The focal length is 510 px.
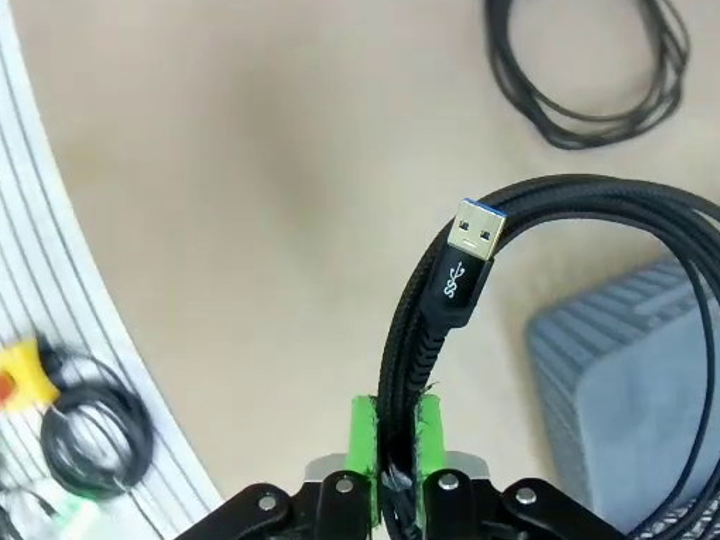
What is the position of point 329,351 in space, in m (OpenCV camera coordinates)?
(-0.023, 0.061, 0.381)

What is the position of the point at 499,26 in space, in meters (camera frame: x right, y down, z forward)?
(0.098, -0.176, 0.330)

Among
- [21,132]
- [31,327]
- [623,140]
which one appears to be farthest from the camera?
[31,327]

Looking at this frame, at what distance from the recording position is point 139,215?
35.7cm

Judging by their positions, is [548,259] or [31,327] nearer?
[548,259]

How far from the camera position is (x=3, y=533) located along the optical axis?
0.534 metres

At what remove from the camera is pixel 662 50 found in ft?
1.109

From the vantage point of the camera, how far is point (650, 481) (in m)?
0.414

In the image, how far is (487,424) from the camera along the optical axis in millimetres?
398

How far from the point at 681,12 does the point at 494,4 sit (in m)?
0.178

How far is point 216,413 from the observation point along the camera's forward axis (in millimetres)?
388

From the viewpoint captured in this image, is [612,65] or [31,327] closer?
[612,65]

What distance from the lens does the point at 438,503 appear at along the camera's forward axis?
0.094 m

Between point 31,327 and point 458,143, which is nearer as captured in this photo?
point 458,143

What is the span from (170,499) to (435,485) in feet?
1.858

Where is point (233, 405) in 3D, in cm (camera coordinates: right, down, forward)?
(-10.1, 10.6, 38.7)

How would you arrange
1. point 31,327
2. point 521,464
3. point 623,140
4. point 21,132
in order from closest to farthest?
1. point 623,140
2. point 521,464
3. point 21,132
4. point 31,327

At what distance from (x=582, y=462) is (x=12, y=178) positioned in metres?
0.612

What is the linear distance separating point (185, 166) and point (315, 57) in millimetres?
121

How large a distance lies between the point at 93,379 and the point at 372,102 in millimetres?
431

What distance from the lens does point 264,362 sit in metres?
0.381

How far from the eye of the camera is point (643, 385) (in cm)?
39.4

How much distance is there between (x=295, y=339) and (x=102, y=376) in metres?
0.290
